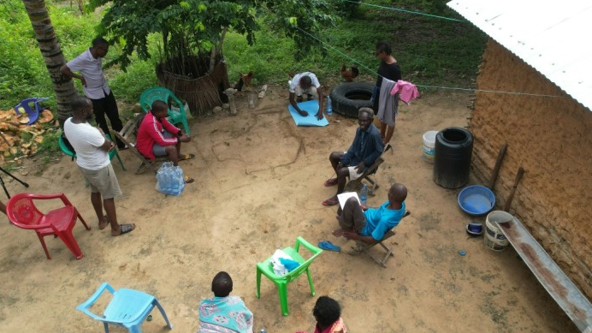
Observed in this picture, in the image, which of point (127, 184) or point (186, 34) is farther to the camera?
point (186, 34)

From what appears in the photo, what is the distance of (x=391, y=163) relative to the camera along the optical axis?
673 centimetres

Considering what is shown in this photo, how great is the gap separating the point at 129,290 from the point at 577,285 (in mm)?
4618

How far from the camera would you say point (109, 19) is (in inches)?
260

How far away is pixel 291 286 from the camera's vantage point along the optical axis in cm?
487

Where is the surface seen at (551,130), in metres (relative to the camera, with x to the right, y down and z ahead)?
(2.81, -0.40, 4.64)

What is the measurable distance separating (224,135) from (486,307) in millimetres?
4930

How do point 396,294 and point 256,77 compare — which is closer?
point 396,294

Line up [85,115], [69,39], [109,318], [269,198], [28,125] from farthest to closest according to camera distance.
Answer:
[69,39], [28,125], [269,198], [85,115], [109,318]

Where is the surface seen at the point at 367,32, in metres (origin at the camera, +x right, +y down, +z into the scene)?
(1.82, -3.41, 10.92)

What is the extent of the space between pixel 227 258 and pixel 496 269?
3.18m

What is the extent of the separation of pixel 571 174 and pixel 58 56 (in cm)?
700

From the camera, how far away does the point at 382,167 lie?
6684 millimetres

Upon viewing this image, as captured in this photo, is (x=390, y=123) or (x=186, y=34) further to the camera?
(x=186, y=34)

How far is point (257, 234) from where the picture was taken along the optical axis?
219 inches

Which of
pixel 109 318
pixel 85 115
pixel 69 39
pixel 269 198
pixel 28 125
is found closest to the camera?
pixel 109 318

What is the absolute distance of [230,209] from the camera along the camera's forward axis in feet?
19.7

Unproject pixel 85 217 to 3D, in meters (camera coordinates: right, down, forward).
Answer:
(-2.84, 0.69, 5.96)

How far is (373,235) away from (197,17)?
3.99 m

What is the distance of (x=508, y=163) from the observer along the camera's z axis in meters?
5.52

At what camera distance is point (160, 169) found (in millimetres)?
6298

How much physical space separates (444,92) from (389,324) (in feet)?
18.1

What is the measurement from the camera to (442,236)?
213 inches
